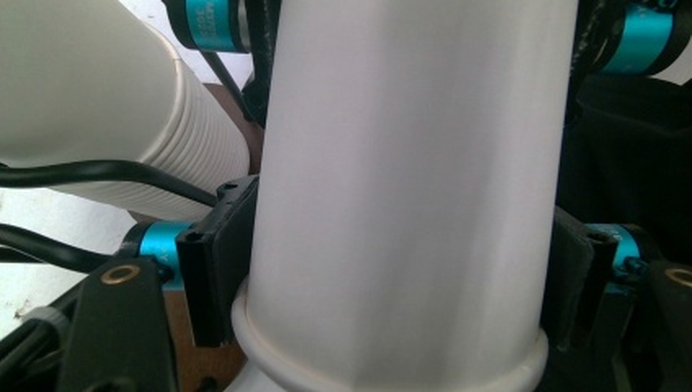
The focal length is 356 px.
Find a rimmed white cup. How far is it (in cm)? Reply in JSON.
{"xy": [409, 147], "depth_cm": 5.5}
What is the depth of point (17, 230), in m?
0.103
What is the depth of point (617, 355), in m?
0.066
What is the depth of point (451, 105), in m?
0.054
